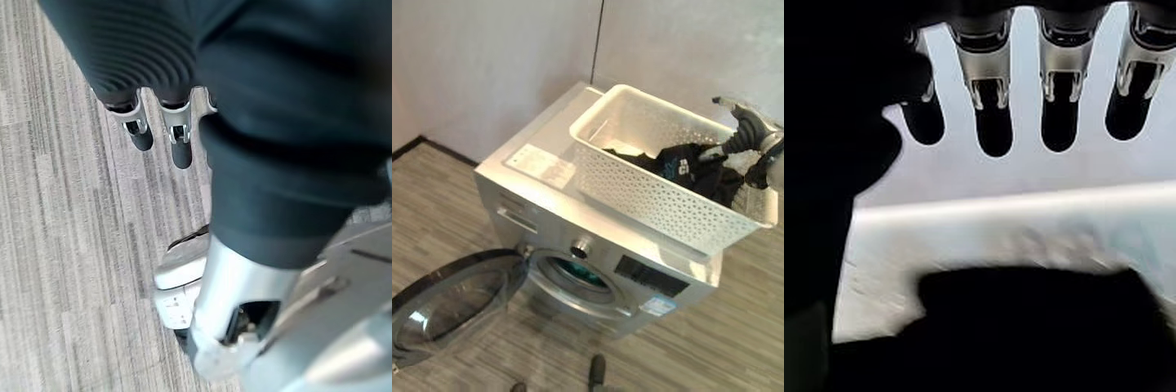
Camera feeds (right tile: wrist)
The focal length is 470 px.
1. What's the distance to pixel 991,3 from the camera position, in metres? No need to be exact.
0.09 m
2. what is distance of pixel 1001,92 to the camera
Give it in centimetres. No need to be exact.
17 cm
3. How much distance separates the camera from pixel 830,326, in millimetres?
80 mm
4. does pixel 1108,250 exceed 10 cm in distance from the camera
yes
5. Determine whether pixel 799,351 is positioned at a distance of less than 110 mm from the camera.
yes
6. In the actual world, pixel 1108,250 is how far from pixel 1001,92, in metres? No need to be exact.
0.10 m
